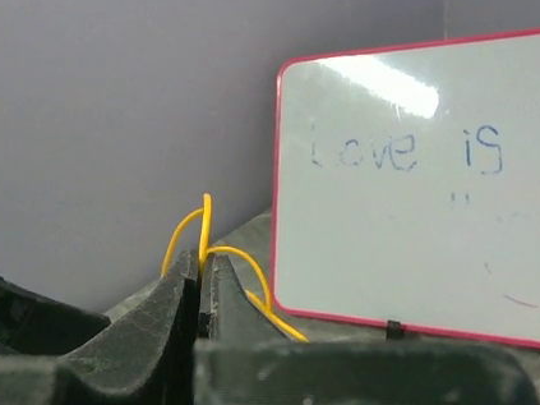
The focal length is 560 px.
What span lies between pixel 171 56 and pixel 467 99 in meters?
0.321

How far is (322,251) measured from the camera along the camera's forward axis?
2.082 feet

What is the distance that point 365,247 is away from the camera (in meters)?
0.612

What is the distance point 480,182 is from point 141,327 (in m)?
0.524

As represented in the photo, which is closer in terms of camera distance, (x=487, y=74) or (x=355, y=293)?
(x=487, y=74)

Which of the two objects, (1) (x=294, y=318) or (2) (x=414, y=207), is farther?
(1) (x=294, y=318)

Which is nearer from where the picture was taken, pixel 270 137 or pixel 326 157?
pixel 326 157

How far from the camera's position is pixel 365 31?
2.456 feet

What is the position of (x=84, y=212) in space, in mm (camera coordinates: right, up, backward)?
(-229, -13, -669)

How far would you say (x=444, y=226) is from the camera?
575 mm

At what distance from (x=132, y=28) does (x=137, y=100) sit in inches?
3.27

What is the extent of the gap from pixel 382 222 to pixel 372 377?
58.2 cm

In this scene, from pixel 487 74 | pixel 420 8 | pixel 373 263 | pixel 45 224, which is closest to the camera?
pixel 487 74

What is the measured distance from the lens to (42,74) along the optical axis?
0.557 meters

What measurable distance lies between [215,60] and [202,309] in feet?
1.920

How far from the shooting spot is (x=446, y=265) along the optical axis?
1.883 ft

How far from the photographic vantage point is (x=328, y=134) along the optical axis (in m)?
0.635

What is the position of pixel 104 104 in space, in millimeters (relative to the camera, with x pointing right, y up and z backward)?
(-187, 110, -610)

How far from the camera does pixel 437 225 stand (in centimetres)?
57.9

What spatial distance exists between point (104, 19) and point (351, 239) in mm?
353

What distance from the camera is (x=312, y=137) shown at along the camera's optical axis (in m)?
0.644

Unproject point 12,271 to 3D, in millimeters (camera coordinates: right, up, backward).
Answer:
(-318, -85, -660)

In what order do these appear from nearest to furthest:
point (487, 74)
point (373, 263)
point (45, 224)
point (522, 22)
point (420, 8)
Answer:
1. point (487, 74)
2. point (373, 263)
3. point (45, 224)
4. point (522, 22)
5. point (420, 8)
